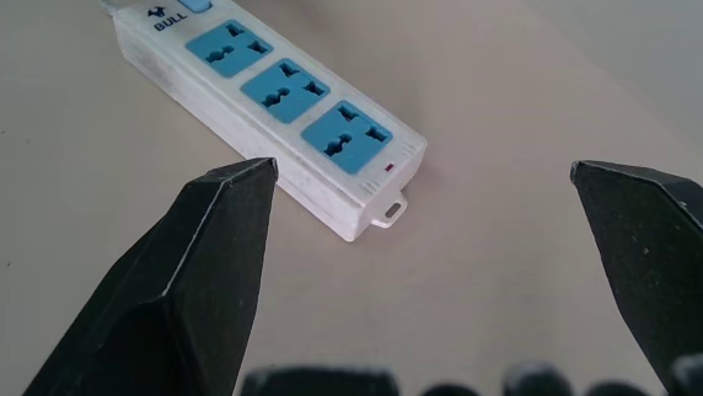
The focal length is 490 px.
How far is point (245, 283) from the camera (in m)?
0.082
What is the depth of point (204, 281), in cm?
6.5
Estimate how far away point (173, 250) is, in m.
0.063
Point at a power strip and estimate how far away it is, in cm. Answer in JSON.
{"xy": [348, 156], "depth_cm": 23.8}
